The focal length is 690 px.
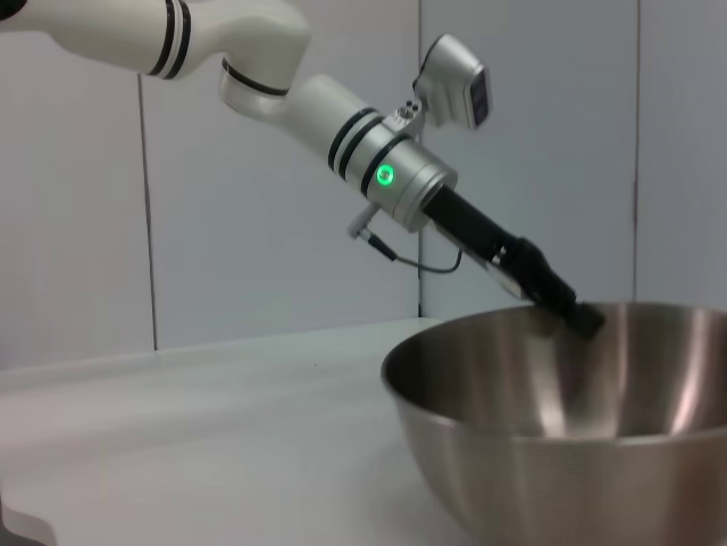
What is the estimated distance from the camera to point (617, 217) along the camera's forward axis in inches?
28.95

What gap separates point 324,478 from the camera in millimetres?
471

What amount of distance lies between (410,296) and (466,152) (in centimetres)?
23.7

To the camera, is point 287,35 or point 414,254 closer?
point 287,35

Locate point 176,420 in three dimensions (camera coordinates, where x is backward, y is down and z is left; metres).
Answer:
(-0.600, 0.126, 0.169)

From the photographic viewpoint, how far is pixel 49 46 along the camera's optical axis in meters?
0.767

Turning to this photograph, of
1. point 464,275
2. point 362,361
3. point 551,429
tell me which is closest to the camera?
point 551,429

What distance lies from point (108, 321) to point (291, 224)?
0.262 meters

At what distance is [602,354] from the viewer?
0.467 metres

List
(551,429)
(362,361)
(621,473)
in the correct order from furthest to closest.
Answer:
(362,361)
(551,429)
(621,473)

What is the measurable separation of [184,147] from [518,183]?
1.363ft

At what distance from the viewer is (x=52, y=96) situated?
0.776m

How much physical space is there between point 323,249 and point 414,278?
16.1 centimetres

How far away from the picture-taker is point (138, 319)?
85.6 centimetres

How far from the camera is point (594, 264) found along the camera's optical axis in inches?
30.28

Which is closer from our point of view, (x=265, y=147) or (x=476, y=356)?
(x=476, y=356)

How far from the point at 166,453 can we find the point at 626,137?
53.6 centimetres

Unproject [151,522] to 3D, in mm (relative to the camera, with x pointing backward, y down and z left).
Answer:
(-410, 146, 130)

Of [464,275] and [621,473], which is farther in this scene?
[464,275]

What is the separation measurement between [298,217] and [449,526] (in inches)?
23.65

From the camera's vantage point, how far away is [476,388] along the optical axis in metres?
0.475

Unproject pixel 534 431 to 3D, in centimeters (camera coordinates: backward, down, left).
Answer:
(-46.6, 10.6, -11.0)

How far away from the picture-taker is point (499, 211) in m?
0.893
